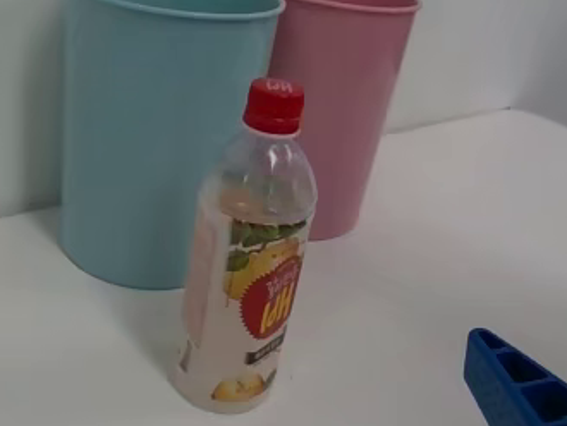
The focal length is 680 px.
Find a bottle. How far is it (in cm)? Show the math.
Location: (246, 260)
Edge pixels: (193, 235), (302, 260)
Span in pixels = √((302 − 193)² + (260 − 235)²) = 112 px
Actual span ≈ 6.6 cm
Distance from the camera = focal length × actual span ÷ span in pixels = 680 × 6.6 ÷ 112 = 40.1 cm
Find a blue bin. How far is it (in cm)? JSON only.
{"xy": [160, 122], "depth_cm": 46.6}
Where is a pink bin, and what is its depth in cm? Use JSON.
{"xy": [342, 95], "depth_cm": 56.7}
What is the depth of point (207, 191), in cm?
38.5
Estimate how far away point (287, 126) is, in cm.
36.1
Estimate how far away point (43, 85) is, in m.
0.57
